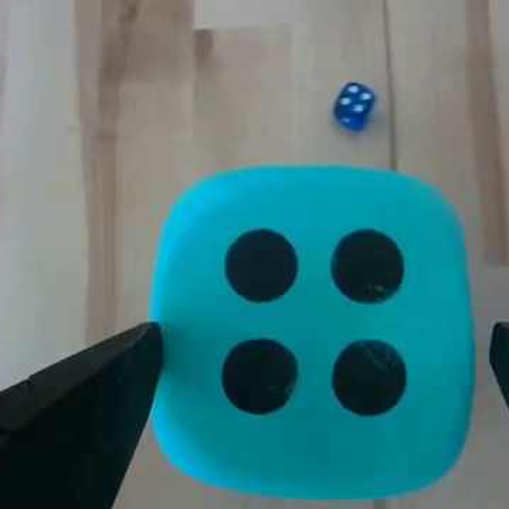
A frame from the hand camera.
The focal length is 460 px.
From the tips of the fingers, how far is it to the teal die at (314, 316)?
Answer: 0.3 inches
